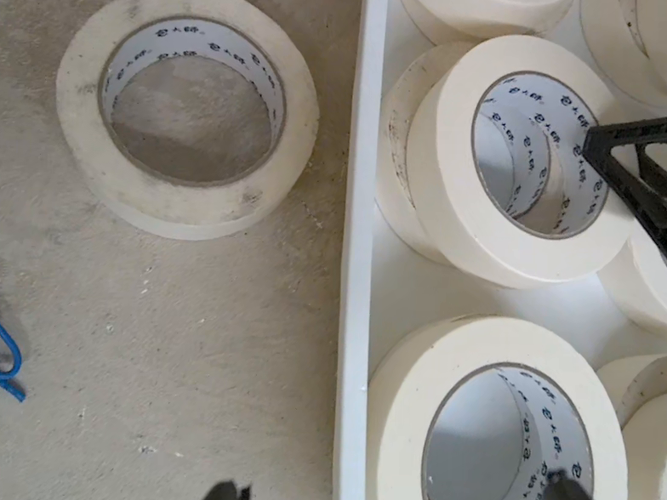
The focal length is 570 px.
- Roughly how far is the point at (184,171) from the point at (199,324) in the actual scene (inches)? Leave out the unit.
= 2.8
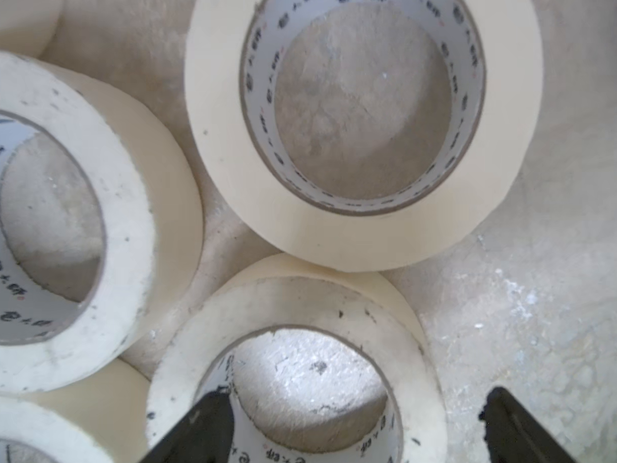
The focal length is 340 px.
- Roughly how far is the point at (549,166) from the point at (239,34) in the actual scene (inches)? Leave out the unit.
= 5.2
